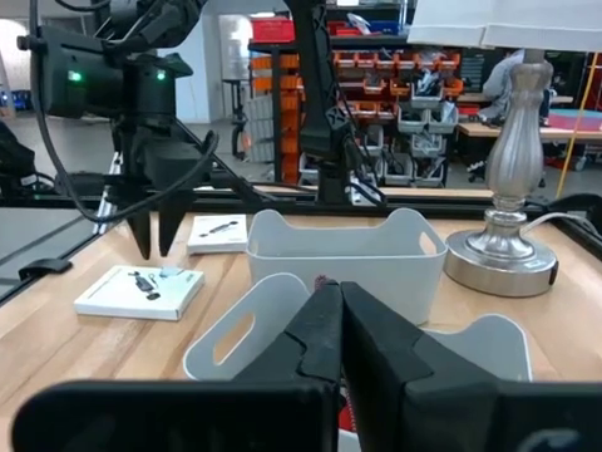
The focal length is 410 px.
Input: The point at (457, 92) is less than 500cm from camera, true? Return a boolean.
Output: true
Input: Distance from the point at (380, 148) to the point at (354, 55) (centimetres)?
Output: approx 51.3cm
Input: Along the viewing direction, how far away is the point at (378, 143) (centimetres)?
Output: Close to 221.7cm.
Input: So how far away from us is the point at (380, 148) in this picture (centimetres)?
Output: The depth is 220.7cm.
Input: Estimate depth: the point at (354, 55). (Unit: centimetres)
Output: I'd estimate 217.7cm.
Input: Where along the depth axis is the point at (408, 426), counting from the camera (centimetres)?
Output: Roughly 5.5cm.
